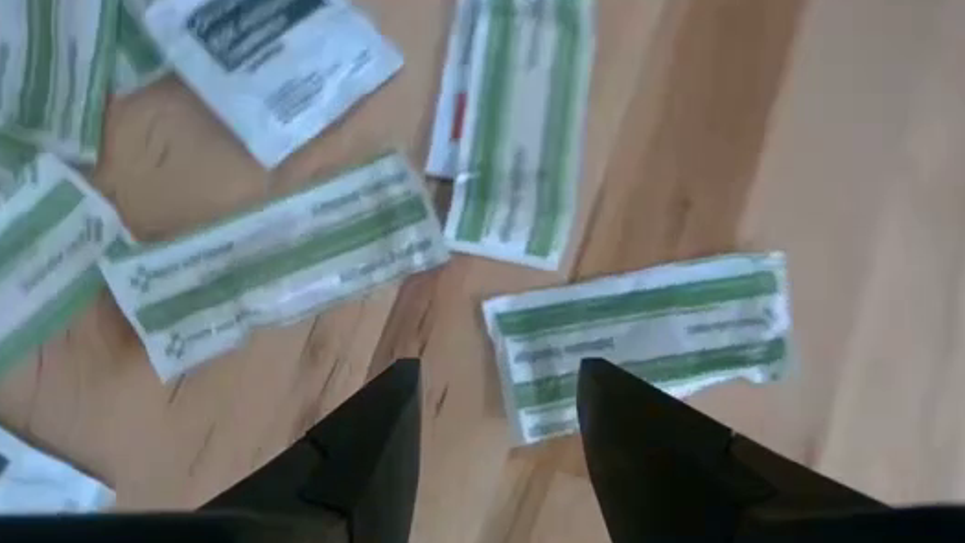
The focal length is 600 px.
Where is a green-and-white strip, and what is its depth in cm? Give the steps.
Pixel: (643, 345)
Endpoints: (500, 373), (788, 304)
Span in pixels = sqrt((788 - 500)^2 + (373 - 304)^2) = 296 px
True span: about 9.0 cm
Depth = focal length * true span / span in pixels = 600 * 9.0 / 296 = 18.2 cm
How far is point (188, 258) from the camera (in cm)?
16.0
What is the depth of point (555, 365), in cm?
16.9
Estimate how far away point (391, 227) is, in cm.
16.6
